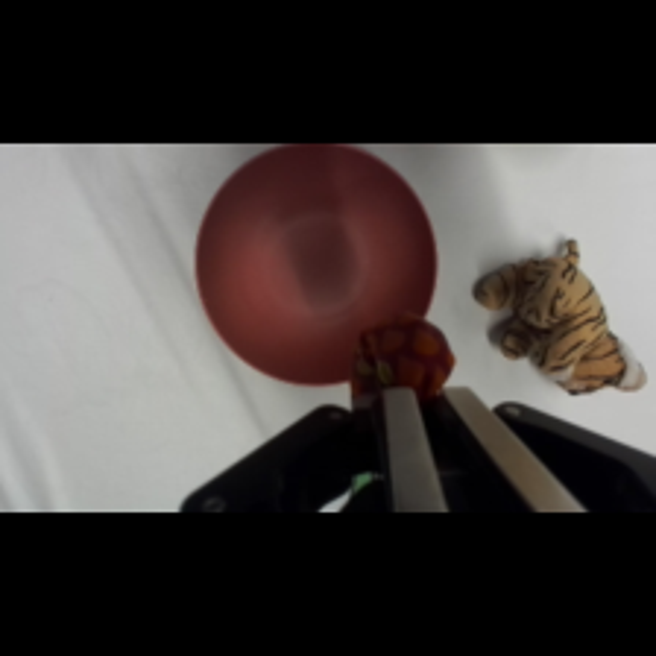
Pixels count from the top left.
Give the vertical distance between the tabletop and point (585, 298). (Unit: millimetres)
55
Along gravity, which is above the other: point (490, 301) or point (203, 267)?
point (203, 267)
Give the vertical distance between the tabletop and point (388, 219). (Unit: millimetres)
25
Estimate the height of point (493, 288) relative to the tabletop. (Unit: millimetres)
17
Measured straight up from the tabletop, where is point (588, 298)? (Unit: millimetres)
53
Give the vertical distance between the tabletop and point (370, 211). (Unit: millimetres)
15
